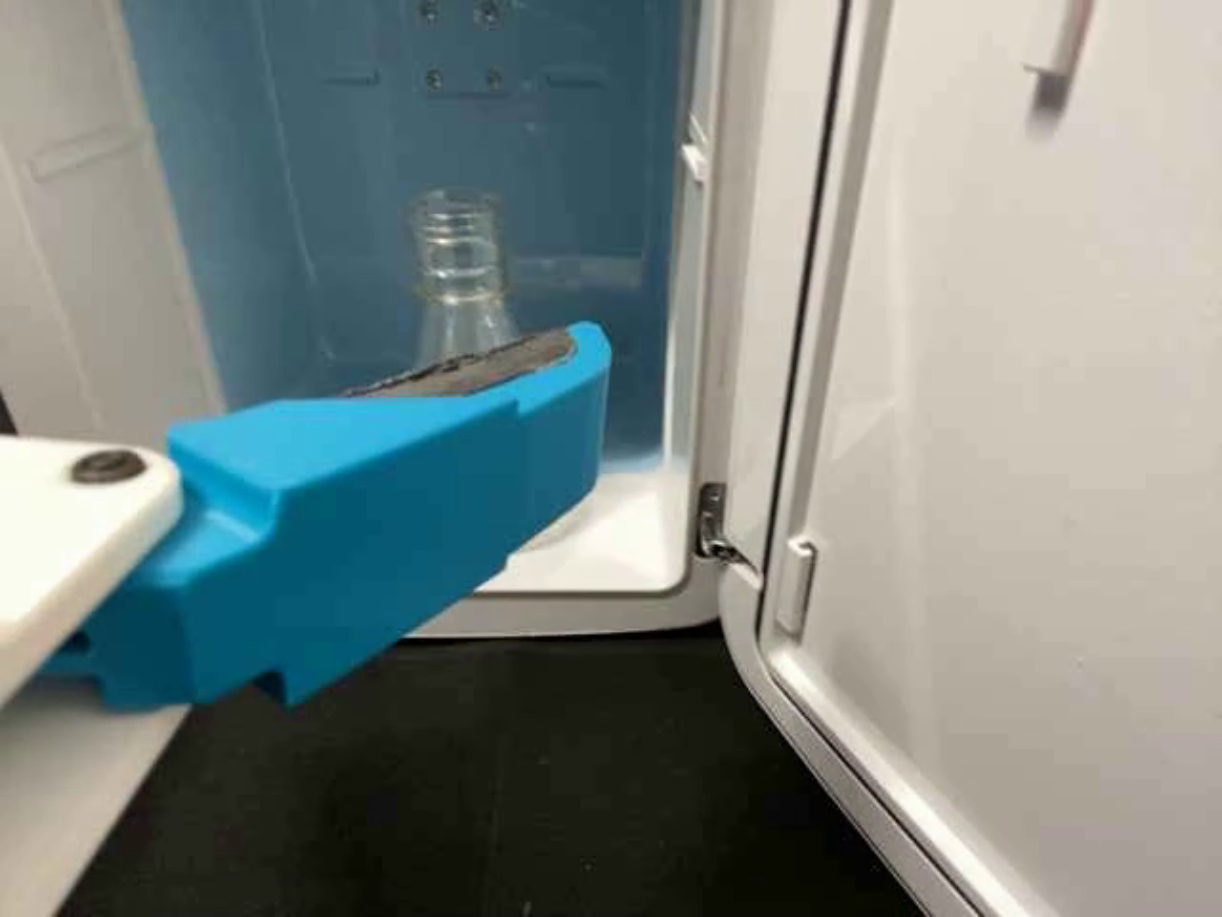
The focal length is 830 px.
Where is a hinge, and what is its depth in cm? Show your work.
Location: (711, 505)
Endpoints: (720, 484), (720, 560)
Apparent size = 560 - 484 = 76 px
Physical size ≈ 2.8 cm
Distance = focal length · physical size / apparent size = 830 · 2.8 / 76 = 30.6 cm
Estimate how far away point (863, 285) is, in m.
0.217
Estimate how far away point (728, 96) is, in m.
0.240
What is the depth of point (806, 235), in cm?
22.7
